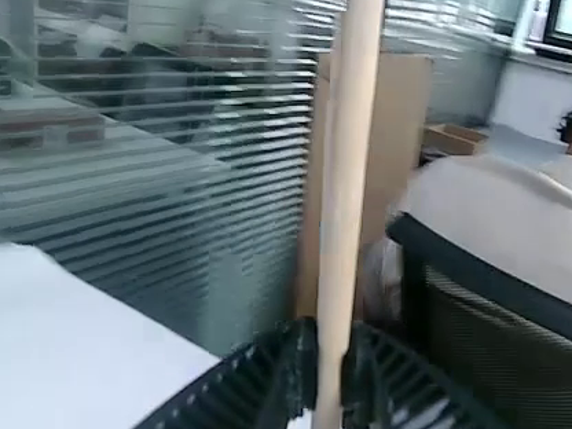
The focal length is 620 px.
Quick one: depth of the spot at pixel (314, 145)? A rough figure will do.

~121 cm.

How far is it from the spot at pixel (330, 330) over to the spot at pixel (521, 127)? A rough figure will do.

~214 cm.

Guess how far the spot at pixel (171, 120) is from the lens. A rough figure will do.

~106 cm.

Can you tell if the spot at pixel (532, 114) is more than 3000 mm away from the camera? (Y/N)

N.

